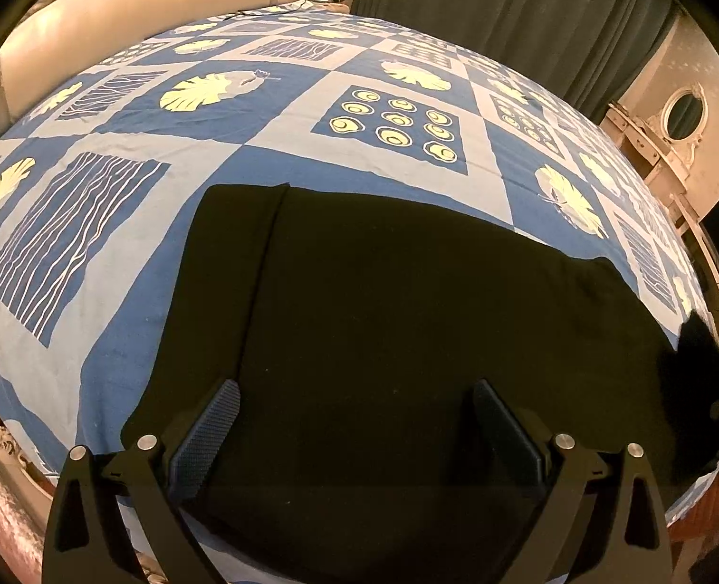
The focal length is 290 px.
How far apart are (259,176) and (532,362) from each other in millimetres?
205

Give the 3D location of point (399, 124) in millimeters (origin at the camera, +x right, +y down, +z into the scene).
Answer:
(41, -172, 264)

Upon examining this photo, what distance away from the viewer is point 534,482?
0.183 feet

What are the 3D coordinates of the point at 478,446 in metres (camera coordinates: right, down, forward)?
(0.051, 0.066, 0.106)

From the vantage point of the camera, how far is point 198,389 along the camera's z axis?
9.6 cm

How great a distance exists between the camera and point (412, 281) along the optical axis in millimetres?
134

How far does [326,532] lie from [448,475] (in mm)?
53

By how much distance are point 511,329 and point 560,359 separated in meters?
0.043

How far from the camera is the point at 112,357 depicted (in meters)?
0.102

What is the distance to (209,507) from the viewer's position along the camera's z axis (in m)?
0.073

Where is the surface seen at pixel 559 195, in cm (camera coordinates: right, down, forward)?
(24.3, -11.9, 28.1)

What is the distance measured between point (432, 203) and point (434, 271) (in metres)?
0.083

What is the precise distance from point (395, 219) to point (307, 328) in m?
0.072

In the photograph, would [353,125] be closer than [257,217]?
No

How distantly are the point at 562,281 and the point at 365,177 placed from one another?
0.158 meters

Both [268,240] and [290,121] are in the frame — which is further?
[290,121]

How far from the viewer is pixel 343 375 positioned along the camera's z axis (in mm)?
111

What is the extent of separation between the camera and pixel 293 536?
0.237 feet

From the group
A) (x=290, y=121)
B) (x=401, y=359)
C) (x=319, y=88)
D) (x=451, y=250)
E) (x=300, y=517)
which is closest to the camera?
(x=300, y=517)

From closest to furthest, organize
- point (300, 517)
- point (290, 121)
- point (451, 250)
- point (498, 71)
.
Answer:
point (300, 517) < point (451, 250) < point (290, 121) < point (498, 71)

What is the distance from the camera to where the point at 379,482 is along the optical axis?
0.303 feet

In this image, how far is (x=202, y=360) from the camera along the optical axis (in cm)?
10.2

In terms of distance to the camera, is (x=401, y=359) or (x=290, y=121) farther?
(x=290, y=121)
